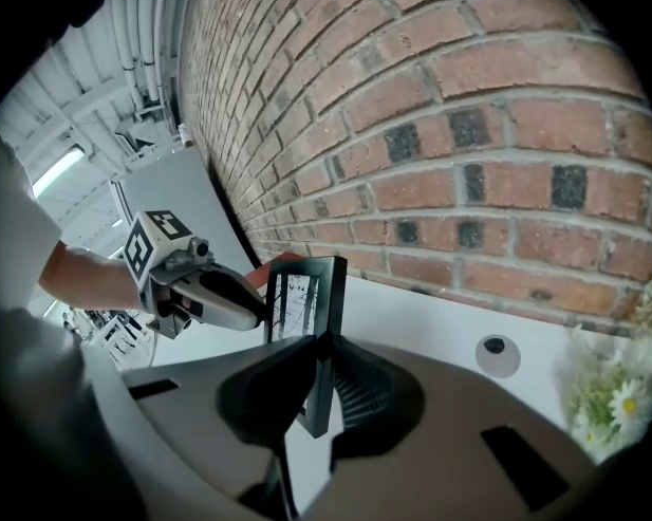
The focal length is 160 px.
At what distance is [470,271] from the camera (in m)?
0.169

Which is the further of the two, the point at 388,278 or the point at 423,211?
the point at 388,278

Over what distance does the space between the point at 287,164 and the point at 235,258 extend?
79.4 centimetres

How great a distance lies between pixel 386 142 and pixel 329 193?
142 millimetres

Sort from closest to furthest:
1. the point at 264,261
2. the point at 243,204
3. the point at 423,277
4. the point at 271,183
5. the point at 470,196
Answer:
the point at 470,196, the point at 423,277, the point at 271,183, the point at 243,204, the point at 264,261

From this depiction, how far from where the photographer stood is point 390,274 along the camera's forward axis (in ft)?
0.931

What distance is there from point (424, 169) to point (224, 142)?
2.491 feet

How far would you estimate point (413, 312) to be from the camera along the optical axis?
0.739 feet

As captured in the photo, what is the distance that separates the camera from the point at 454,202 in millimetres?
149

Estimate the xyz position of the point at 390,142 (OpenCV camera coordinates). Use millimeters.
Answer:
(80, -147, 164)

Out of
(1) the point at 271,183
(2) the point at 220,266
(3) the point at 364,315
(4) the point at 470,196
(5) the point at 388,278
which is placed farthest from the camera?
(1) the point at 271,183

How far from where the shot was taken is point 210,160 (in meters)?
0.815

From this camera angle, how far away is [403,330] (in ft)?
0.678

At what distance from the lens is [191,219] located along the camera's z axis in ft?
2.405

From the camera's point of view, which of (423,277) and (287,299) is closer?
(287,299)

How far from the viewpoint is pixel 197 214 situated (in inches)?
29.47

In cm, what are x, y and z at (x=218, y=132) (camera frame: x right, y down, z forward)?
(-47.9, -56.7, 51.8)

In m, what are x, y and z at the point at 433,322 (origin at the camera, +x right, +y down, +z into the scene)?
(0.153, 0.089, 0.194)

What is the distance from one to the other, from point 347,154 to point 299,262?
191 mm

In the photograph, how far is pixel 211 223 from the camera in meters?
0.810

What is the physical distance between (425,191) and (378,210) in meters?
0.077

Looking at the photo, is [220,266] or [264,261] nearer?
[220,266]

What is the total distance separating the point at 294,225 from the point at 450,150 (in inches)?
15.79
